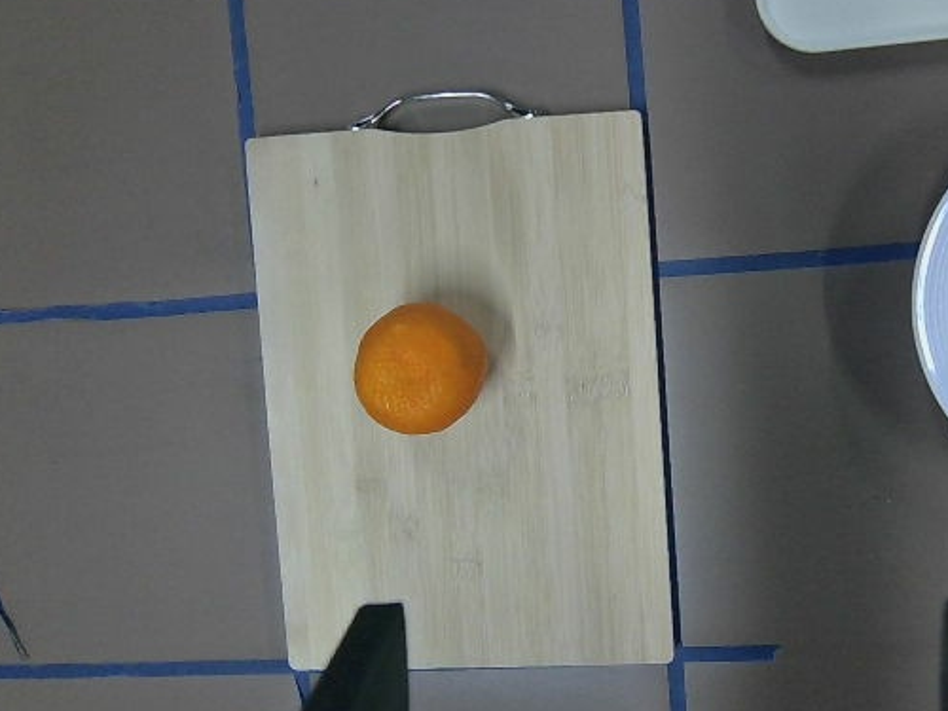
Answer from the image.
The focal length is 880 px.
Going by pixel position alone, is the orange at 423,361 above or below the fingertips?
above

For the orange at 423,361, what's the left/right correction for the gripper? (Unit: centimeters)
left by 10.8

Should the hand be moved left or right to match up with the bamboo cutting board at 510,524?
left

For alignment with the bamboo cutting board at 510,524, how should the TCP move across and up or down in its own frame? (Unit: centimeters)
left by 6.9; down by 11.7

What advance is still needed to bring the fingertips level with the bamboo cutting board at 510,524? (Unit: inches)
14.5

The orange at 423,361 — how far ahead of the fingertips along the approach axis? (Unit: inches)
12.1

